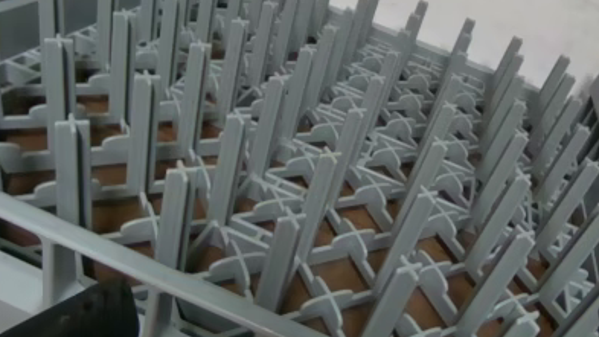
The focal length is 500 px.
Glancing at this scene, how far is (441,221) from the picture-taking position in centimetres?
34.3

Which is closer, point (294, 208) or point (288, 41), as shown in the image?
point (294, 208)

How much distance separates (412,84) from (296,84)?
19.8cm

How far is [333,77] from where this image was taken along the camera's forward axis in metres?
0.463

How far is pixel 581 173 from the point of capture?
0.326 metres

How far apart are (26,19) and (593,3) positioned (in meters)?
0.532

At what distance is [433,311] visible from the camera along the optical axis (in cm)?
30.2

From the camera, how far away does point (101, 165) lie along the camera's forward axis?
336mm

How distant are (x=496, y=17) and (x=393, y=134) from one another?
225mm

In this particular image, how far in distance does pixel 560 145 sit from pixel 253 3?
0.348m

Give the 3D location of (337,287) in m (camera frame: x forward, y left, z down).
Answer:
(0.300, -0.024, 0.070)

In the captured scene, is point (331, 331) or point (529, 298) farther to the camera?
point (529, 298)

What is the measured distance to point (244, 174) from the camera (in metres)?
0.343

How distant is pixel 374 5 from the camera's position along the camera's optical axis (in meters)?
0.531

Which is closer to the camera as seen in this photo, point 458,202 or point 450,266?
point 450,266

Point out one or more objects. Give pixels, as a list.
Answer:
- grey dish rack (339, 192)

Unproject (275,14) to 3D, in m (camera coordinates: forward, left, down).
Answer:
(0.428, 0.020, -0.134)

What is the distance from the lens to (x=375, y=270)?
0.312 meters
